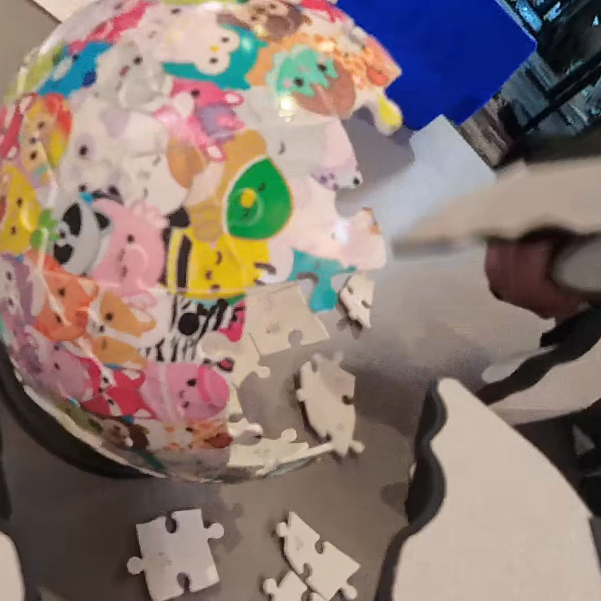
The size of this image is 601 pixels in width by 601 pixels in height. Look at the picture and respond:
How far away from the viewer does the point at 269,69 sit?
4.22 inches

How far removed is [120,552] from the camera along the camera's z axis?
163 mm

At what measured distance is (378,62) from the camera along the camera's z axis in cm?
12.4

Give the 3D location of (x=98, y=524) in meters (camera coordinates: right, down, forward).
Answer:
(-0.065, 0.072, 0.163)

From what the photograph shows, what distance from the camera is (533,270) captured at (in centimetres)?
30.2

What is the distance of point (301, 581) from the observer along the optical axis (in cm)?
20.6

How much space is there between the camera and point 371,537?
246mm

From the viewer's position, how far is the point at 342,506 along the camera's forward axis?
24.4cm

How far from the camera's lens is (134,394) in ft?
0.34

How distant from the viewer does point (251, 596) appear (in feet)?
0.61
